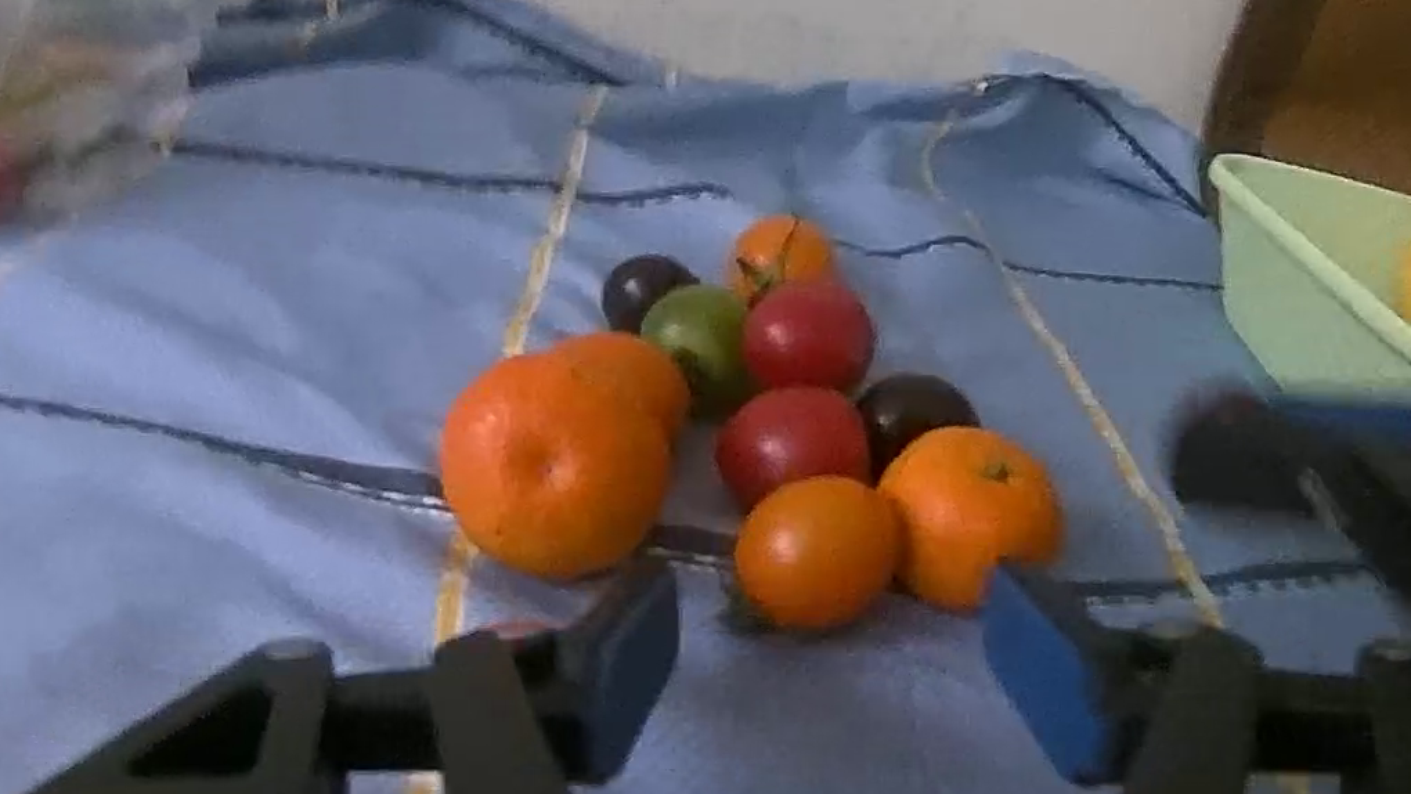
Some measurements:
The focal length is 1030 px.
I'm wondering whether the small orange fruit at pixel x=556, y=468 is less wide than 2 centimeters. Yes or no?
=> No.
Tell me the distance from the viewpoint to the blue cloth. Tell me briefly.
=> I'd say 18.0 centimeters.
